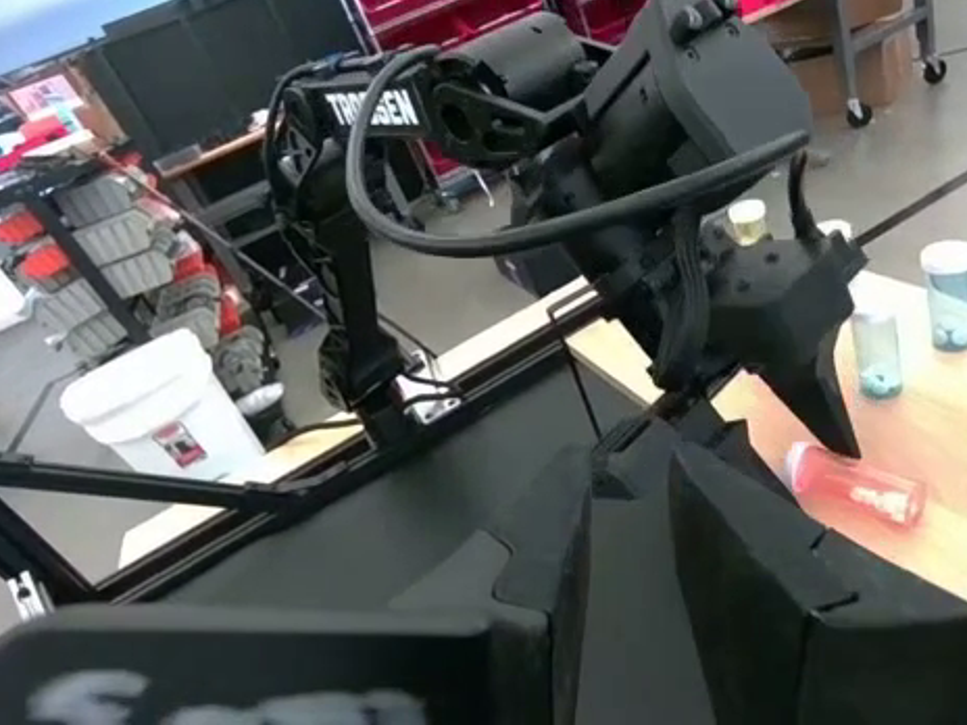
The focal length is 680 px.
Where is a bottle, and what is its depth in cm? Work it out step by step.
Location: (820, 473)
Endpoints: (786, 463), (922, 510)
Size in pixels = √((922 - 786)² + (510 - 463)²) = 144 px
Physical size ≈ 6.9 cm
Depth = focal length · physical size / size in pixels = 680 · 6.9 / 144 = 32.6 cm
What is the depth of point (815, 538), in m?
0.071
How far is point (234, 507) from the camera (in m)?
0.708
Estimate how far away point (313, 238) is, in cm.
52.7
